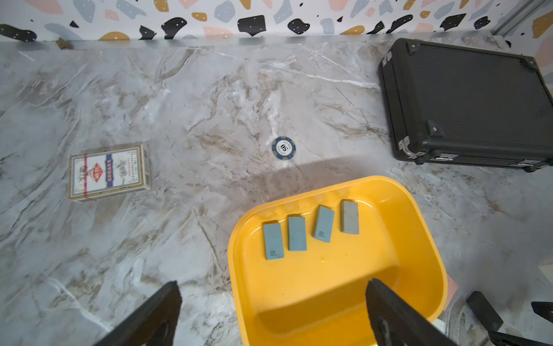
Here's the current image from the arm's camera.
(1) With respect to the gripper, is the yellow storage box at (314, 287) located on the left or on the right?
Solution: right
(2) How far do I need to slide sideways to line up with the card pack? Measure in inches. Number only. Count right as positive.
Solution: -8.6
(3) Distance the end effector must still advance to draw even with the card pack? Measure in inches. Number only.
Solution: 6.9
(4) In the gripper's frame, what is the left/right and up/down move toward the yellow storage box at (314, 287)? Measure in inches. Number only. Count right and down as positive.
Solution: (2.2, 6.0)
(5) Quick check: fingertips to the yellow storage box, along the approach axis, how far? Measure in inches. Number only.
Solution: 4.4
